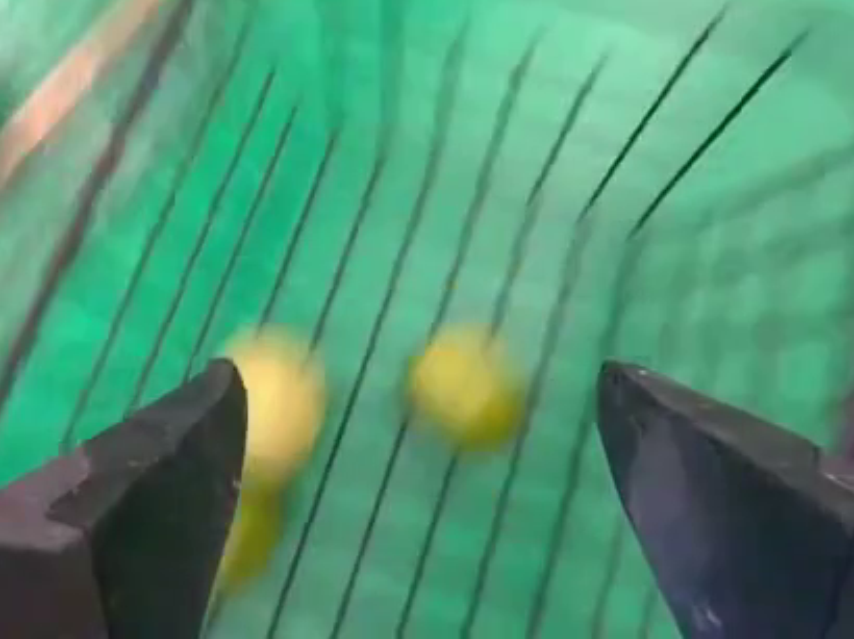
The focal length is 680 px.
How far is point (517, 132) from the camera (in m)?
0.32
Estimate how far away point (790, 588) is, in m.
0.07
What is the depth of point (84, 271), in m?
0.32
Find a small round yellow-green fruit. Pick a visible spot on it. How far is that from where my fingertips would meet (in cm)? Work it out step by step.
Where the fingertips would meet: at (426, 388), depth ≈ 11.0 cm
Small round yellow-green fruit: at (463, 375), depth ≈ 27.5 cm
Ahead = object depth - fingertip depth = 27.5 - 11.0 = 16.5 cm
Right of the fingertips ≈ 3.0 cm
Down from the fingertips ≈ 2.4 cm
Distance = √(ahead² + right² + down²) = √(16.5² + 3.0² + 2.4²) = 16.9 cm
